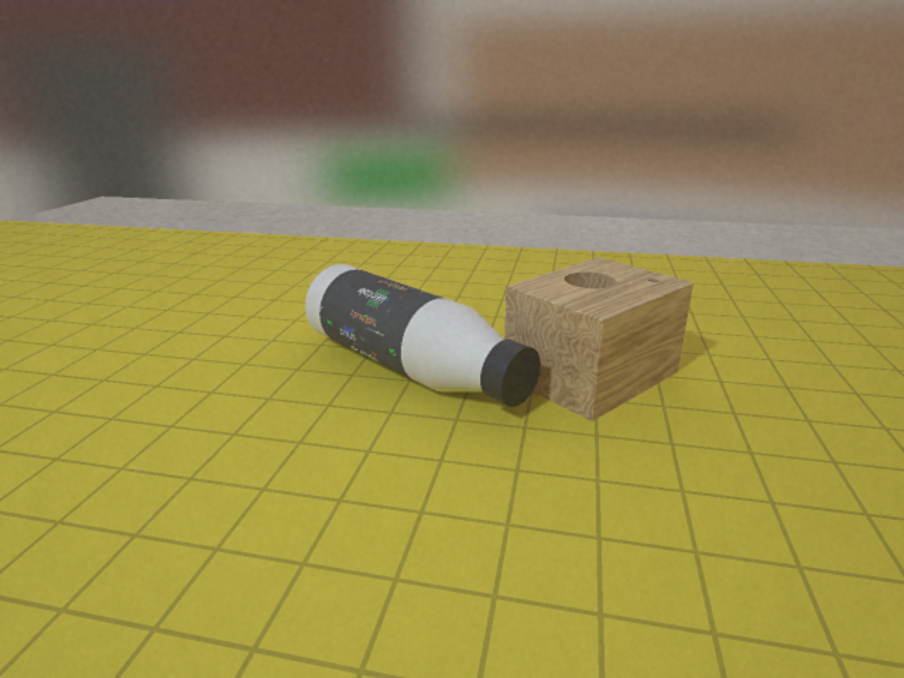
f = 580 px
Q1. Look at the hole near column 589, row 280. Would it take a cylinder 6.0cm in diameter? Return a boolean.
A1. false

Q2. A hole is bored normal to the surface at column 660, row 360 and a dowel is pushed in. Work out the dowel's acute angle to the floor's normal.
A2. around 90 degrees

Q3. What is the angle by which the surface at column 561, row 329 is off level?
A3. around 90 degrees

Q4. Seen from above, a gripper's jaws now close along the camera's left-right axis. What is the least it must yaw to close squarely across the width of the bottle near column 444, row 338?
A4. around 46 degrees

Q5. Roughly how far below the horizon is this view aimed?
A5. around 25 degrees

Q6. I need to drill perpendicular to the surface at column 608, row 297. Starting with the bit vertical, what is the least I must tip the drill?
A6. around 0 degrees

